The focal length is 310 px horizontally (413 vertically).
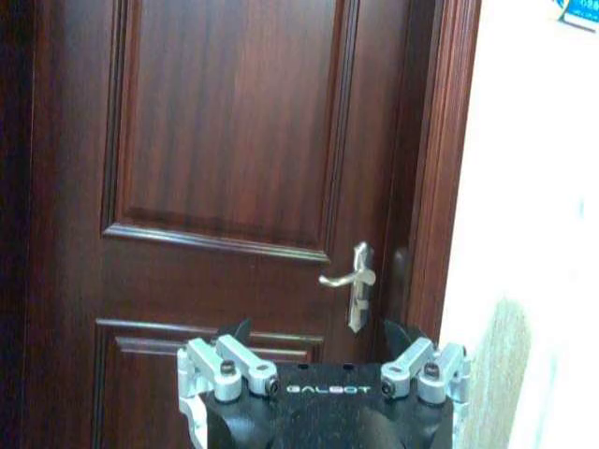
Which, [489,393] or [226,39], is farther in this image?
[489,393]

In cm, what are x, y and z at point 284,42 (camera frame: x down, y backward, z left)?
(-27.4, -59.8, 4.0)

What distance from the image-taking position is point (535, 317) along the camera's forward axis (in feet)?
2.08

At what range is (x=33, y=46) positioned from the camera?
51.3 cm

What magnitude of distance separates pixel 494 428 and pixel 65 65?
97.7 cm

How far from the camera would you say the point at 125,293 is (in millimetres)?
575

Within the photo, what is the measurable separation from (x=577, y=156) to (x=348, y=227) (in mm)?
478

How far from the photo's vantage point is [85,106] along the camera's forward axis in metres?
0.54

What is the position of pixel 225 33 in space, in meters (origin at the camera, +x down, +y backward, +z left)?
(-0.279, -0.578, 0.152)

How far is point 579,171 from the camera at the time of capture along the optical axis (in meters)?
0.63

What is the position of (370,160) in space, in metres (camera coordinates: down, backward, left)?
(-0.107, -0.643, -0.137)

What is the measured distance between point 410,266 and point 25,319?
0.70 m

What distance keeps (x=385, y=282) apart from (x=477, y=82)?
0.34 metres

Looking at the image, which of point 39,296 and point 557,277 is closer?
point 39,296

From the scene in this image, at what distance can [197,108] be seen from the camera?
22.80 inches

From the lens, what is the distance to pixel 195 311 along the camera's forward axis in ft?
1.97

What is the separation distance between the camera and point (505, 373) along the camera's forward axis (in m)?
0.63

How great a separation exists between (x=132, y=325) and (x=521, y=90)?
2.708 ft

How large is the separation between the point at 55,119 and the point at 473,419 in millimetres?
907

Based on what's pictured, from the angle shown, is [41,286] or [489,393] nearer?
[41,286]

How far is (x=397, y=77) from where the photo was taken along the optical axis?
2.097 ft
